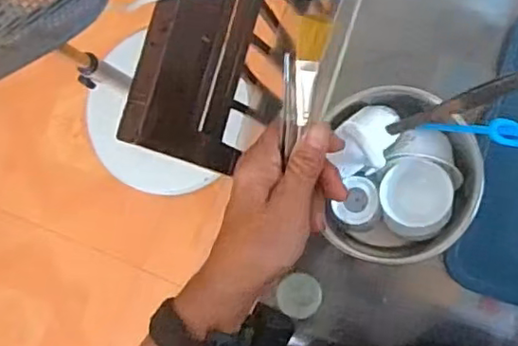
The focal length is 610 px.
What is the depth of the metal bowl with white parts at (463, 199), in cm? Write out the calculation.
Endpoints: (403, 85), (403, 264)
Physical size ≈ 16.5 cm
Size in the image = 264 − 85 = 179 px
Distance from the camera = focal length × physical size / size in the image = 610 × 16.5 / 179 = 56.2 cm
